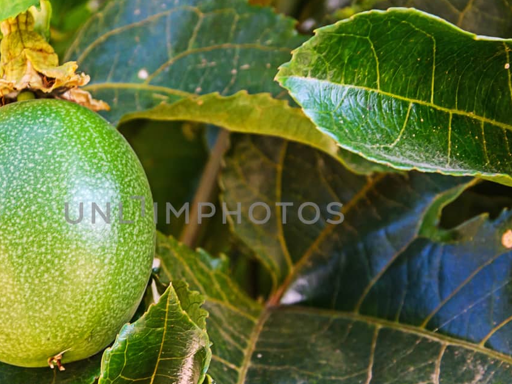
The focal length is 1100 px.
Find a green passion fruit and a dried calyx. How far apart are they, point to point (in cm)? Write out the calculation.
Green passion fruit: pixel (36, 232), depth ≈ 23.6 cm
Dried calyx: pixel (26, 73), depth ≈ 27.3 cm
Difference in the image plane ≈ 4.0 cm
Depth difference = 27.3 − 23.6 = 3.7 cm
Total distance = √(difference in the image plane² + depth difference²) = √(4.0² + 3.7²) = 5.4 cm
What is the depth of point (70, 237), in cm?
23.7
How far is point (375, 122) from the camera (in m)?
0.24
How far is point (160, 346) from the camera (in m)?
0.24
